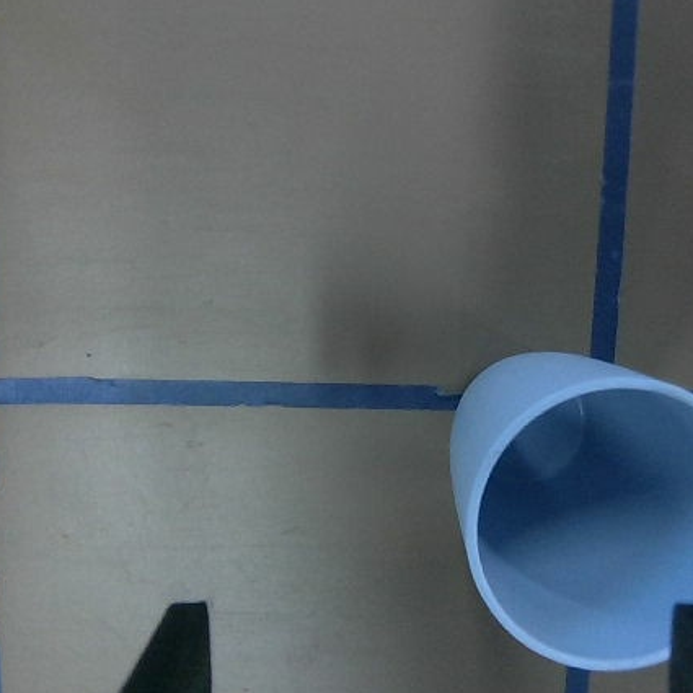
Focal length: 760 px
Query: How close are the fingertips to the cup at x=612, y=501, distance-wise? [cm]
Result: Something like 13.3 centimetres.
